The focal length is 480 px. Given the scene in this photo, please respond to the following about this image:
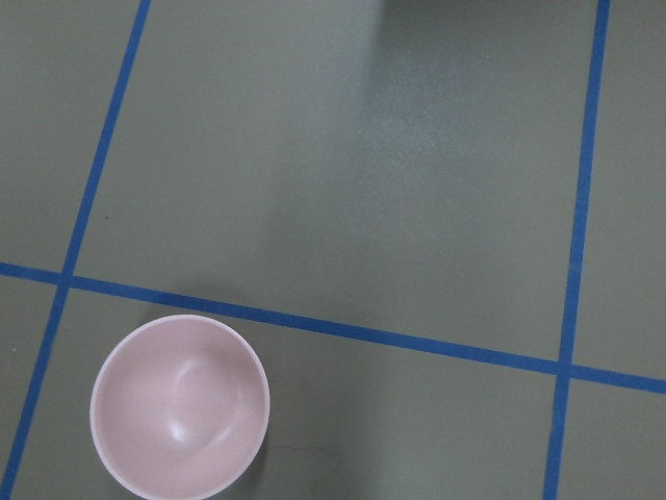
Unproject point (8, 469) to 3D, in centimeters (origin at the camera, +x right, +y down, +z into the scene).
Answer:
(-25.4, 17.3, 37.4)

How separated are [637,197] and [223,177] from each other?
33.4 centimetres

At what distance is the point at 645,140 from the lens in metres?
0.387

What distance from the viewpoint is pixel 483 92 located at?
1.305 ft

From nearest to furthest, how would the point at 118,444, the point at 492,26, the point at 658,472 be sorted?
1. the point at 118,444
2. the point at 658,472
3. the point at 492,26

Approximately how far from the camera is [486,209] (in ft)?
1.266

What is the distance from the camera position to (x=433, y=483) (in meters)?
0.362

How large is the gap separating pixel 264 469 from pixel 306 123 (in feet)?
0.910

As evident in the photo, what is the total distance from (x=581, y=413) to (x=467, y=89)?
0.888 ft

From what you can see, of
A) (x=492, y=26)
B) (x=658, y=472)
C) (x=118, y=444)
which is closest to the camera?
(x=118, y=444)

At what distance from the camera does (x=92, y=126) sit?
0.408 m

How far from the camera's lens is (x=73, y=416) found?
1.242 feet

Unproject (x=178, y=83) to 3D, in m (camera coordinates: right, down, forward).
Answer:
(-0.132, -0.140, 0.409)

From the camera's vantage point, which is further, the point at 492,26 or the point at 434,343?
the point at 492,26

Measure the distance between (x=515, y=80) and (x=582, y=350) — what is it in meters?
0.223

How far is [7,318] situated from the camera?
0.390 m

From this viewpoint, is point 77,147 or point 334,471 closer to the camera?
point 334,471

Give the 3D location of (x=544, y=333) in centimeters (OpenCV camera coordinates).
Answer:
(16.4, 6.6, 37.2)

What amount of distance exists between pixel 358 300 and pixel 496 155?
163 millimetres

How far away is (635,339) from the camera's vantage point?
0.368m

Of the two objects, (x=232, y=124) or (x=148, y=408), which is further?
(x=232, y=124)

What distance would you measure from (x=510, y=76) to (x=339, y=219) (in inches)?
7.30

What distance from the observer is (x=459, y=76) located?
0.400 m
